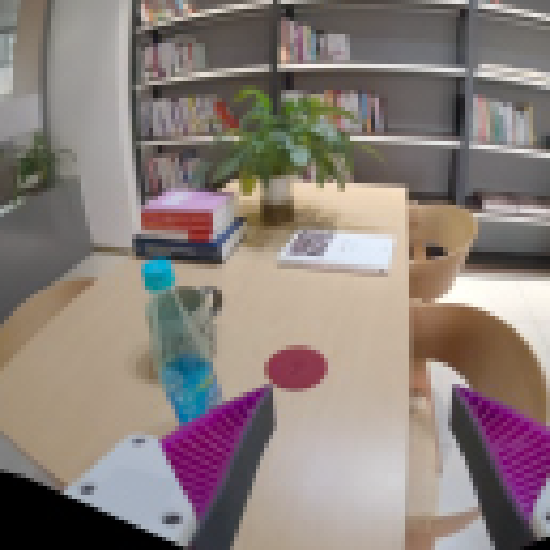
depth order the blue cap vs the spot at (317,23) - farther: the spot at (317,23)
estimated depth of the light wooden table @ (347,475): 36 cm
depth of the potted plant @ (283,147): 82 cm
